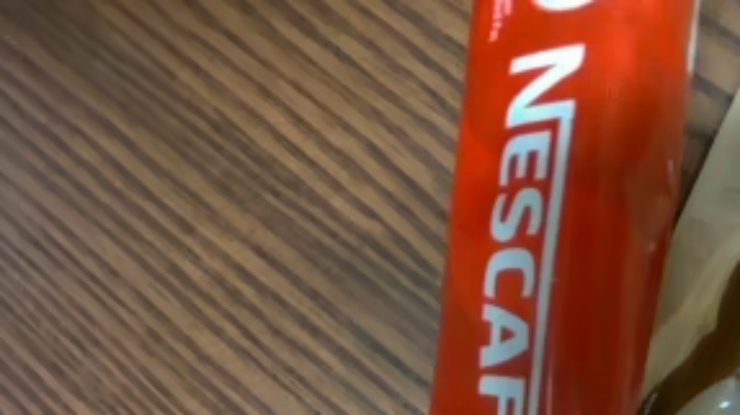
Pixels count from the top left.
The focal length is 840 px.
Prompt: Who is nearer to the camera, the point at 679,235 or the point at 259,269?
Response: point at 679,235

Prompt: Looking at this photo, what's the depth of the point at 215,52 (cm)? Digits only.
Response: 14.0

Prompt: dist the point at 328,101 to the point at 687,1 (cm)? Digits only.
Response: 6.2

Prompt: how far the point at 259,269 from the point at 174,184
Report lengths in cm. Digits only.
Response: 2.1

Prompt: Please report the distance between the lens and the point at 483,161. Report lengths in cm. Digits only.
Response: 8.6

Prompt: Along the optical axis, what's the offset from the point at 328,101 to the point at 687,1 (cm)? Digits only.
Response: -4.8

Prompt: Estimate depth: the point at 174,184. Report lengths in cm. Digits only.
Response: 14.0

